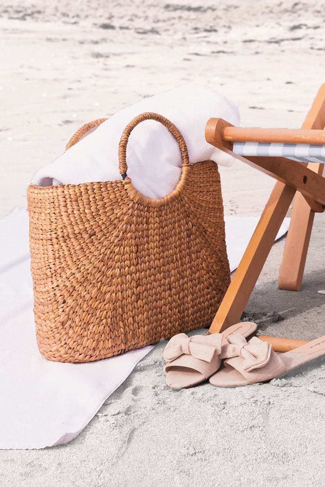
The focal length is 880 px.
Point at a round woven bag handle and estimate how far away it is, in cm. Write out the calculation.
Location: (134, 124)
Edges: (118, 146), (178, 130)
Apparent size = √((178 - 118)² + (146 - 130)²) = 62 px
True size ≈ 12.3 cm
Depth = focal length × true size / apparent size = 880 × 12.3 / 62 = 174.6 cm
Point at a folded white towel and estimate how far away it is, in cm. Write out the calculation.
Location: (146, 143)
Edges: (34, 184), (236, 108)
Apparent size = √((236 - 34)² + (184 - 108)²) = 216 px
True size ≈ 44.0 cm
Depth = focal length × true size / apparent size = 880 × 44.0 / 216 = 179.3 cm
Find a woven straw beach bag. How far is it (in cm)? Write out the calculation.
Location: (125, 259)
Edges: (37, 335), (218, 179)
Apparent size = √((218 - 37)² + (335 - 179)²) = 239 px
True size ≈ 47.5 cm
Depth = focal length × true size / apparent size = 880 × 47.5 / 239 = 174.9 cm
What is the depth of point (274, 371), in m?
1.626
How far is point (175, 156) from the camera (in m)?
1.820
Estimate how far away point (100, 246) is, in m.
1.726
